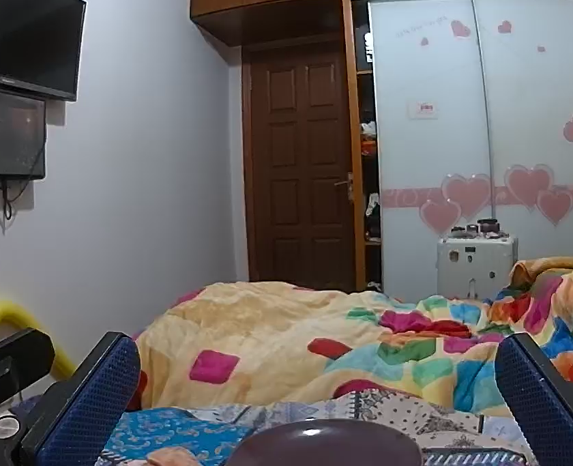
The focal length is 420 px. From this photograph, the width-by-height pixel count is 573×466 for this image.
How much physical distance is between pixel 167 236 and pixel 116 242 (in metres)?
0.442

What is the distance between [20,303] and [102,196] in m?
0.645

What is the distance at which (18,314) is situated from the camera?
1.214 m

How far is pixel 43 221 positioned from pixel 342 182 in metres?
1.960

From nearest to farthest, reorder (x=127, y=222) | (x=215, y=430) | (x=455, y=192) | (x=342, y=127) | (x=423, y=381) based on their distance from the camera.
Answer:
(x=215, y=430), (x=423, y=381), (x=127, y=222), (x=455, y=192), (x=342, y=127)

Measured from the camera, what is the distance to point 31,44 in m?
1.183

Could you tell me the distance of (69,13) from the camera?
52.78 inches

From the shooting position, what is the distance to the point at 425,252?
2.144m

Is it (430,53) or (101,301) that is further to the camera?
(430,53)

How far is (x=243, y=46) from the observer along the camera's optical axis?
3001 millimetres

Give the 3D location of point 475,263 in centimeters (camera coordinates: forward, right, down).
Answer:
(172.4, 82.5, 13.6)

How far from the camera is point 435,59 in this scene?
2.054 metres

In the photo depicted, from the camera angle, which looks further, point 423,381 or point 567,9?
point 567,9

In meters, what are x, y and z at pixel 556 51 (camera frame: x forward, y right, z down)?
(1.805, 1.465, -0.992)

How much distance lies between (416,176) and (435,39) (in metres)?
0.783

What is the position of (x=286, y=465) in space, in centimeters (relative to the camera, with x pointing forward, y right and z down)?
(39.4, -0.4, 24.3)

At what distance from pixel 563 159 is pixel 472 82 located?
0.643 meters

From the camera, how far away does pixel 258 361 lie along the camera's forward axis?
0.774 metres

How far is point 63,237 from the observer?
1.507 meters

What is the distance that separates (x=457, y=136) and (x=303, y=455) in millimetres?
2006

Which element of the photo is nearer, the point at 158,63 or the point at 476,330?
the point at 476,330

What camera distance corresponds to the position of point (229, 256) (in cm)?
300.8

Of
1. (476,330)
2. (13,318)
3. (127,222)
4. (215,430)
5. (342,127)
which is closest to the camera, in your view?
(215,430)
